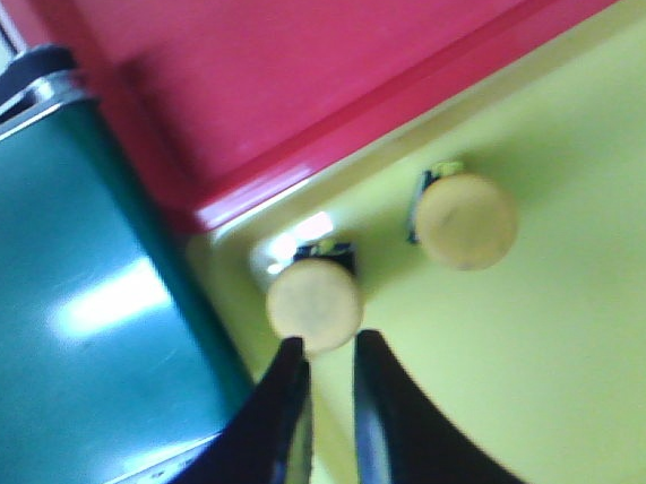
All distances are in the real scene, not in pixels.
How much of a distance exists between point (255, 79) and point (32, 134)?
0.358 feet

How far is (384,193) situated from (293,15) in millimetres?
101

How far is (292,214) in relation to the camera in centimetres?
28.3

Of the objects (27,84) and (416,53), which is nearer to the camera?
(27,84)

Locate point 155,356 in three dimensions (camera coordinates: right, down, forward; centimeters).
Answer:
(-6.9, 4.7, 23.2)

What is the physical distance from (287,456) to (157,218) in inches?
6.88

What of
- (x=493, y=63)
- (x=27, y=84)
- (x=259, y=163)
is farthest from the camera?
(x=259, y=163)

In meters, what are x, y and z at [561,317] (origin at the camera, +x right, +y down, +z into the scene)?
(0.121, 0.038, 0.285)

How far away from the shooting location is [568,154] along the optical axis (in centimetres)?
27.6

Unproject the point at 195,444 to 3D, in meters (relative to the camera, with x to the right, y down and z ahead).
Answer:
(-0.053, 0.084, 0.235)

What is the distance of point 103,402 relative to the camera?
23.6 cm

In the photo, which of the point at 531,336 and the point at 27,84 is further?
the point at 531,336

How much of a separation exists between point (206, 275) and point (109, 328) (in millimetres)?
49

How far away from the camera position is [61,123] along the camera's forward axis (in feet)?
0.73

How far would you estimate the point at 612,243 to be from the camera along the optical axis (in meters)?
0.28

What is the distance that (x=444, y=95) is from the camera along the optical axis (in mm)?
249

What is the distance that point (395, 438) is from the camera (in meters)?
0.08

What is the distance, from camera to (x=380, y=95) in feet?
0.86

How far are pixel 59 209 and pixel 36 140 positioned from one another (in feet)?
0.09

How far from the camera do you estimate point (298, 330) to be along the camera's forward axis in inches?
8.63

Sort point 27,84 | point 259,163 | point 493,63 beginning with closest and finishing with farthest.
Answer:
point 27,84 → point 493,63 → point 259,163

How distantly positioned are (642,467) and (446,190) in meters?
0.20
